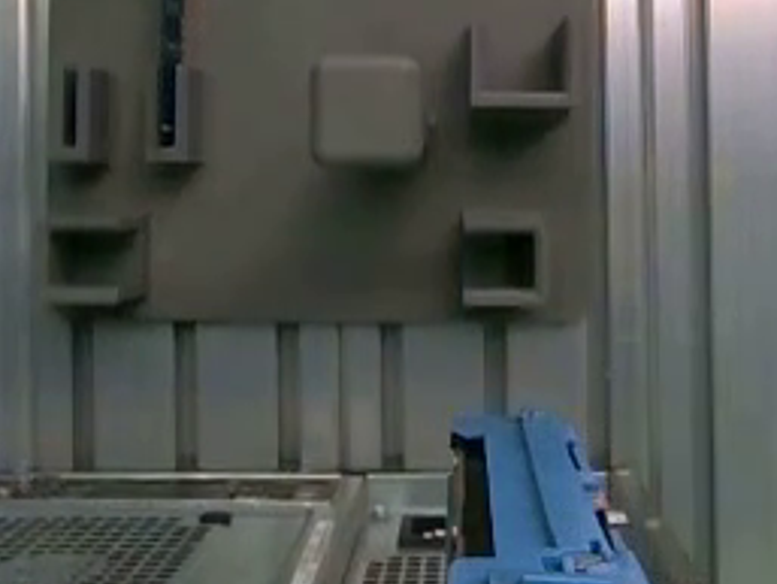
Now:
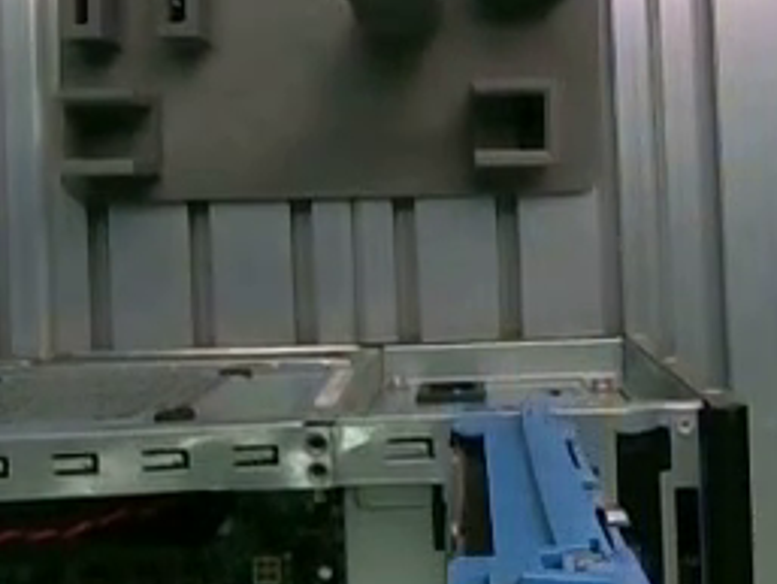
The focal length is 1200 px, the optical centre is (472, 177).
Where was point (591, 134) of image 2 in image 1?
[581, 266]
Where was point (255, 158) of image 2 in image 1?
[242, 279]
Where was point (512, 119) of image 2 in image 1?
[501, 250]
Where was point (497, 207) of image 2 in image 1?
[485, 334]
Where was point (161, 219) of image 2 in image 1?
[147, 336]
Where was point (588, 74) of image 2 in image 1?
[579, 206]
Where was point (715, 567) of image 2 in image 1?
out of view
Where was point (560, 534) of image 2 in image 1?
on the gripper
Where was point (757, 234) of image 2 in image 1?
[747, 366]
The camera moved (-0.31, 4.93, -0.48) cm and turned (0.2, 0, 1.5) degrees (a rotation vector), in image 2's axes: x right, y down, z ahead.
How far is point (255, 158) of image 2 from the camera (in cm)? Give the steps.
Match in image 1: (242, 279)
Lens distortion: small
With the camera's turn undone = (242, 279) rotated by (-0.2, 0, -1.5) degrees = (245, 289)
Shift in y = 289 - 158 = 131 px
Pixels from centre = 289 - 177 = 112 px
Depth = (focal length * move down - pixels from centre * move ahead) / shift = (1200 * 4.93 - 112 * (-0.48)) / 131 = (5916 - (-53.76)) / 131 = 5969.76 / 131 = 45.6 cm
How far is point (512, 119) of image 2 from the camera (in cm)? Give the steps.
Match in image 1: (501, 250)
Lens distortion: small
With the camera's turn undone = (501, 250) rotated by (-0.2, 0, -1.5) degrees = (503, 253)
Shift in y = 253 - 119 = 134 px
Pixels from centre = 253 - 177 = 76 px
Depth = (focal length * move down - pixels from centre * move ahead) / shift = (1200 * 4.93 - 76 * (-0.48)) / 134 = (5916 - (-36.48)) / 134 = 5952.48 / 134 = 44.4 cm
